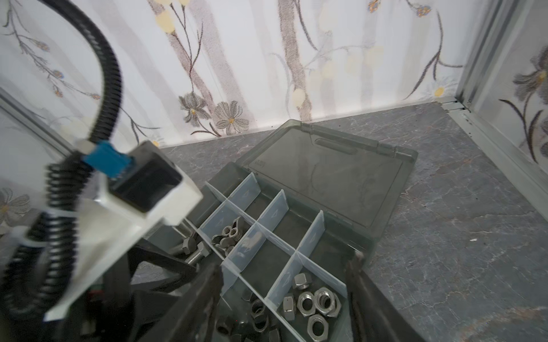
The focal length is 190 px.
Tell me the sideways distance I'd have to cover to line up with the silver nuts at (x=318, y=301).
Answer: 49 millimeters to the right
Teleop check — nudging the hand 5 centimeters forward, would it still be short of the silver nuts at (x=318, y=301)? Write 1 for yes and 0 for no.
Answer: 1
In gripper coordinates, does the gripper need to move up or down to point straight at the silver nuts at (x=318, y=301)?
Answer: down
